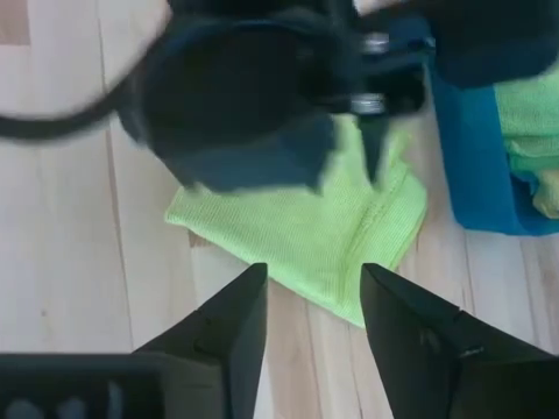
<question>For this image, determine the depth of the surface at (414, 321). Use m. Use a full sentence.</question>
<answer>Seen from the camera, the surface at (414, 321) lies at a depth of 0.072 m.</answer>
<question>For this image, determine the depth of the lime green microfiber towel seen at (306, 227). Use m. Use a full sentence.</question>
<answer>Seen from the camera, the lime green microfiber towel seen at (306, 227) lies at a depth of 0.285 m.</answer>
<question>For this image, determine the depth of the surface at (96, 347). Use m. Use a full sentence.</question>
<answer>Seen from the camera, the surface at (96, 347) lies at a depth of 0.238 m.</answer>
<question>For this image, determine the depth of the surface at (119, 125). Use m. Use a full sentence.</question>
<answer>Seen from the camera, the surface at (119, 125) lies at a depth of 0.257 m.</answer>
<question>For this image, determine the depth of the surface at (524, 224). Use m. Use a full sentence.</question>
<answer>Seen from the camera, the surface at (524, 224) lies at a depth of 0.275 m.</answer>
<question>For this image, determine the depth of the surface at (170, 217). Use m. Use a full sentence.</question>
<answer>Seen from the camera, the surface at (170, 217) lies at a depth of 0.259 m.</answer>
